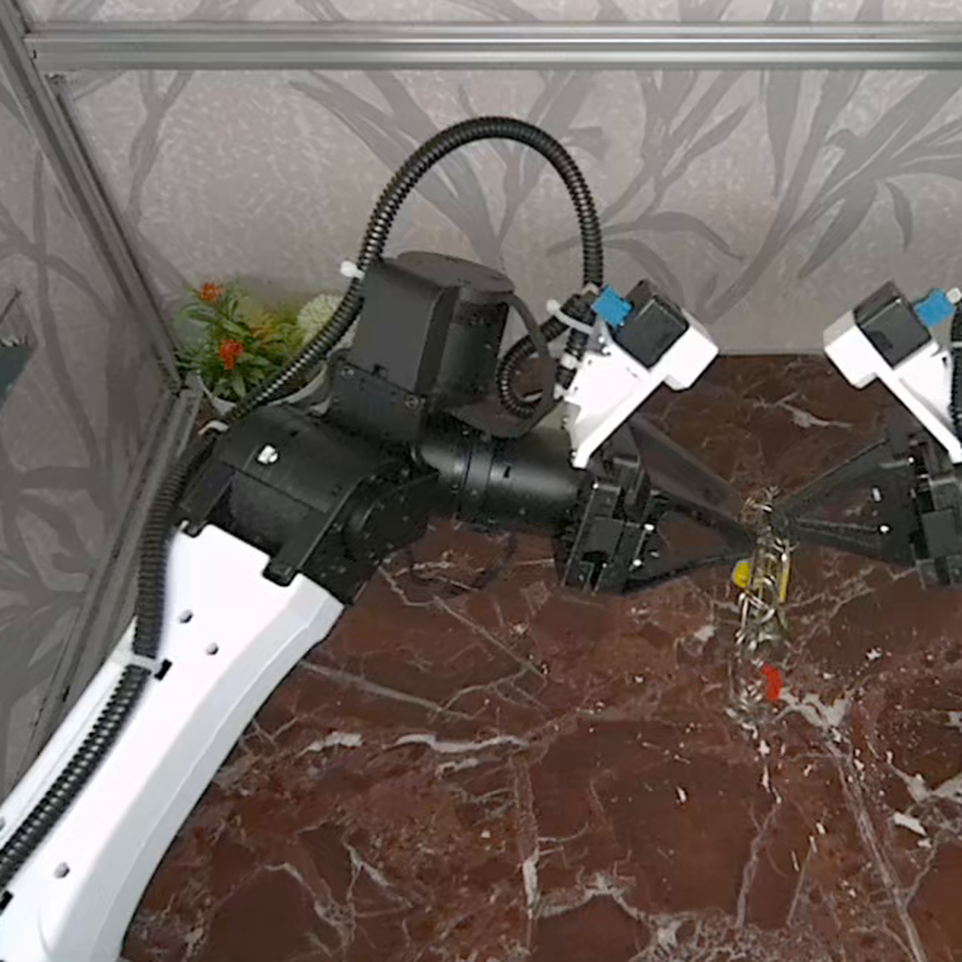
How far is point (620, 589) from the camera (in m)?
0.534
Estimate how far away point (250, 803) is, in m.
0.908
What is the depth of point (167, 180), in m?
1.084
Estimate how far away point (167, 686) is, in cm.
42.1
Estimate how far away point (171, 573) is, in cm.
44.2
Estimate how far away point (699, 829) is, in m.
0.891
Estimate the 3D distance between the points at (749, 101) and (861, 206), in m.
0.175
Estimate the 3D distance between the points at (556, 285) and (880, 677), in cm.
55.0
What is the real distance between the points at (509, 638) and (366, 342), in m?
0.561
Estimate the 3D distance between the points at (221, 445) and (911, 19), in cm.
76.1
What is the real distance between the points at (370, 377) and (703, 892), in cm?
55.9
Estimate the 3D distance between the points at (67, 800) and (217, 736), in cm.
5.6
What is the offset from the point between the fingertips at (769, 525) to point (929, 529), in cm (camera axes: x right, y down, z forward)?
7.3, -0.2, -5.9
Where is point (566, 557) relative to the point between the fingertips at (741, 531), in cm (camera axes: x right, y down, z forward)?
-9.1, 0.8, -6.1
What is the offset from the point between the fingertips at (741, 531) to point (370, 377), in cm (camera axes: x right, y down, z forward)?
-17.8, -7.6, -9.0
